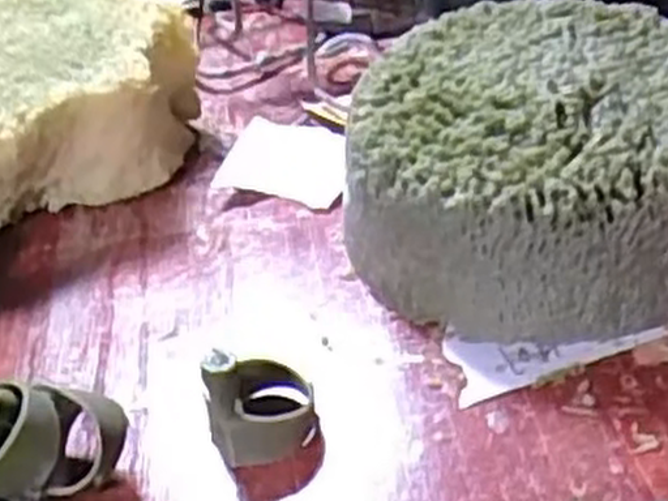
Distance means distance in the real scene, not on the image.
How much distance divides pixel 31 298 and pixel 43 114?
53mm

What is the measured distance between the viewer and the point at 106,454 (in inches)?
9.16

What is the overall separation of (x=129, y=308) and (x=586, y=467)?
13.6 centimetres

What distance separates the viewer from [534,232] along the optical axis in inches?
9.53

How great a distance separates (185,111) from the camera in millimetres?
351

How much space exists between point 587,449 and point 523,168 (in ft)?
0.221

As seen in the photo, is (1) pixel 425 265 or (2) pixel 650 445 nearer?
(2) pixel 650 445

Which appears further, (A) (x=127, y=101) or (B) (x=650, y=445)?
(A) (x=127, y=101)

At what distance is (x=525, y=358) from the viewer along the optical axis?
0.849 ft

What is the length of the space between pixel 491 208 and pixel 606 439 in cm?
6.0

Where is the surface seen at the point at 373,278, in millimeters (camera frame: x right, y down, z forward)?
(11, 8, 281)

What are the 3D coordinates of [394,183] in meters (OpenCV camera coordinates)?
(0.015, -0.017, 0.258)

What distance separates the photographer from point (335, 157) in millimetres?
330

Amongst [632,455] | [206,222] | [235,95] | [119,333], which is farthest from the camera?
[235,95]

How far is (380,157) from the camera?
0.861 feet

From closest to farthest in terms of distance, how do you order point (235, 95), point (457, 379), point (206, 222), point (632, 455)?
point (632, 455) < point (457, 379) < point (206, 222) < point (235, 95)

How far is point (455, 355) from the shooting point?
26.0cm

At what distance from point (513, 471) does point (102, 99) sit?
0.159 meters

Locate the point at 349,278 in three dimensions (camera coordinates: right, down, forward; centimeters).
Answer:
(0.4, 0.8, 29.1)

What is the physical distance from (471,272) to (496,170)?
0.025m

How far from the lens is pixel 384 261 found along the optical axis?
27.3cm

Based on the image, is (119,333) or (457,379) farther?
(119,333)

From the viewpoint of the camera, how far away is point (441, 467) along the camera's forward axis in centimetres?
23.5
